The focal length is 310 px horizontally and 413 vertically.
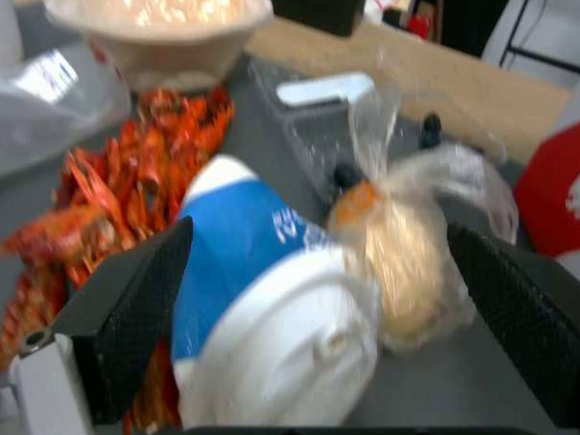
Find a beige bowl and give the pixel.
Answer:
(157,27)

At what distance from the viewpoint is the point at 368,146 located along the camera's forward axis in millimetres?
190

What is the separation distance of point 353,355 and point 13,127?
0.841 feet

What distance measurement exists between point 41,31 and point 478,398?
20.68 inches

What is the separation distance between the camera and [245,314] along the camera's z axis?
10.2 cm

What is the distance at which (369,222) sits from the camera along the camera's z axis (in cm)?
17.9

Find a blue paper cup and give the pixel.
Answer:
[241, 238]

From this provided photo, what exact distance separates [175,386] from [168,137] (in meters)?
0.15

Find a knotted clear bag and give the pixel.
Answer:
[407,265]

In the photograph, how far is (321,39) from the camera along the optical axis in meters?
0.46

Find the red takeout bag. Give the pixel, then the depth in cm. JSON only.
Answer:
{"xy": [554, 187], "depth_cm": 23.3}

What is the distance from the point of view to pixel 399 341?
0.580ft

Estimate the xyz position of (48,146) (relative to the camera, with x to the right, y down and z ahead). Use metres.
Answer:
(-0.187, -0.041, 0.240)

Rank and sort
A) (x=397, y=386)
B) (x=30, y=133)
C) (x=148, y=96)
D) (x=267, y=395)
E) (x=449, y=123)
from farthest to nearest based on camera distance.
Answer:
(x=449, y=123) → (x=148, y=96) → (x=30, y=133) → (x=397, y=386) → (x=267, y=395)

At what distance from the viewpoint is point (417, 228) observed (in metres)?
0.17

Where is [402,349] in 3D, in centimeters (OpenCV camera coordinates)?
(6.5, 5.8, 18.0)

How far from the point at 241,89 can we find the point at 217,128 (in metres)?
0.09

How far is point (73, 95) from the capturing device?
247mm

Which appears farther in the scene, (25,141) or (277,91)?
(277,91)

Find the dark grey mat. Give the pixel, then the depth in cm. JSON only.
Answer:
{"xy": [414, 386], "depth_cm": 17.9}

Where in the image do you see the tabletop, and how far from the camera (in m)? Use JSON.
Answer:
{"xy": [433, 79], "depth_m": 0.411}

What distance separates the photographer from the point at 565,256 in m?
0.22

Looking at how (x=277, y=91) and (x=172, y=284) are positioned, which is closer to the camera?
(x=172, y=284)
